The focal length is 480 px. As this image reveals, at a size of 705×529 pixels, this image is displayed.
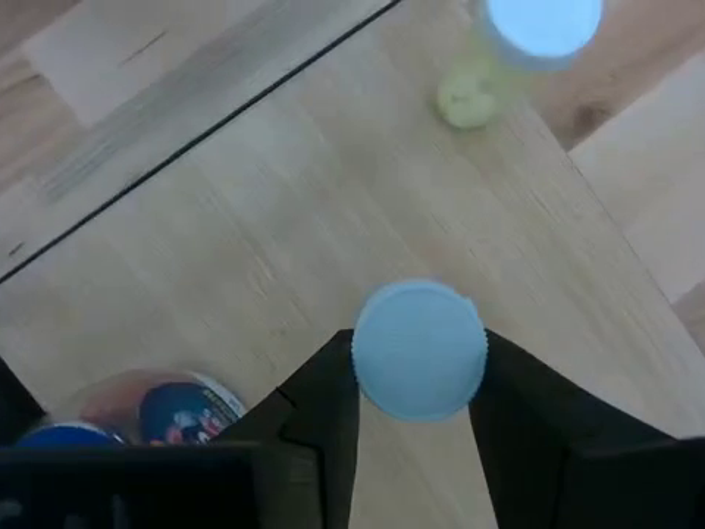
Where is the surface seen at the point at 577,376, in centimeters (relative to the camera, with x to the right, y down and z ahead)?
(8.2, 4.1, 17.0)

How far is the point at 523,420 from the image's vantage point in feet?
0.246

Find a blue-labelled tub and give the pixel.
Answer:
(162, 412)

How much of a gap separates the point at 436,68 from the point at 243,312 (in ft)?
0.351

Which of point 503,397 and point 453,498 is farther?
point 453,498

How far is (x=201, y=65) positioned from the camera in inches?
8.11

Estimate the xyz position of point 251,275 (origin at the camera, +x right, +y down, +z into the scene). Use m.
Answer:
(-0.034, 0.004, 0.163)

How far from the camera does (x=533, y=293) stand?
0.553 ft

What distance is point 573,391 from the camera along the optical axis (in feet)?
0.236

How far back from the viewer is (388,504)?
6.61 inches

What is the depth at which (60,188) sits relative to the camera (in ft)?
0.669

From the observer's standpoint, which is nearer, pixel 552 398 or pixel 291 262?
pixel 552 398

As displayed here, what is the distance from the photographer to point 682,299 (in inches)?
8.62

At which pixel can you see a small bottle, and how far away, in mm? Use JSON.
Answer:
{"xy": [420, 348], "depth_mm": 88}

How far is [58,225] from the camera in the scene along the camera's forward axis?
0.204 meters

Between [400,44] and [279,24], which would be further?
[279,24]

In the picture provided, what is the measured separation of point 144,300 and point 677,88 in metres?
0.248

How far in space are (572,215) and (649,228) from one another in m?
0.078

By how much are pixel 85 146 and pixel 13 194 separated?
36mm
